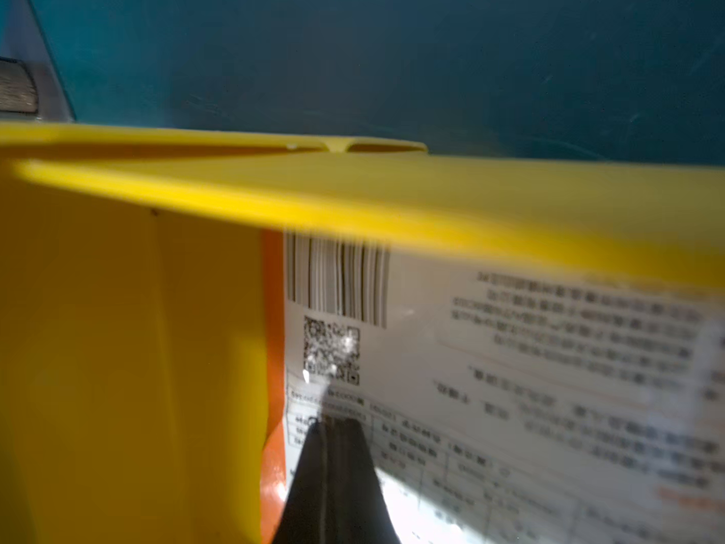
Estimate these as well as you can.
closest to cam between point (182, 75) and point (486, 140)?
point (486, 140)
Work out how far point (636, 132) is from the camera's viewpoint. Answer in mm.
120
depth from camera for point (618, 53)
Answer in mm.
116
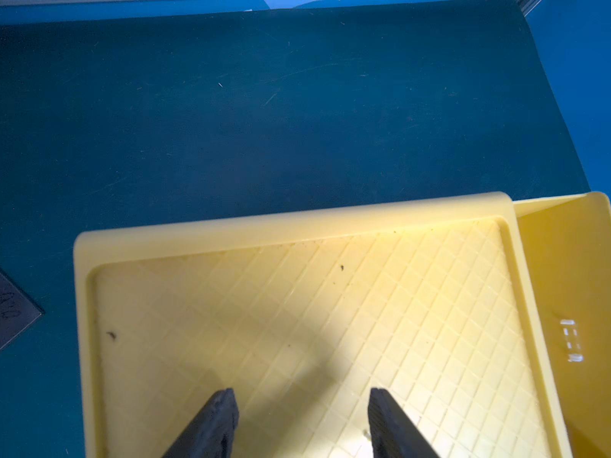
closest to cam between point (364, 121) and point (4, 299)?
point (4, 299)
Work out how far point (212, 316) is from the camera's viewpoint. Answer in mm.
99
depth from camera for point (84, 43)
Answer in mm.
319
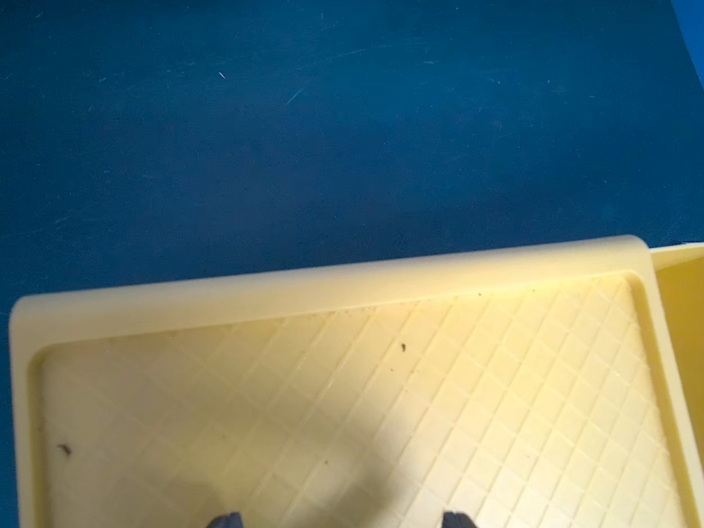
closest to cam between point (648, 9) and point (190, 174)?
point (190, 174)
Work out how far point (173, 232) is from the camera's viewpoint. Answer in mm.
314
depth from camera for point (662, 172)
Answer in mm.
472
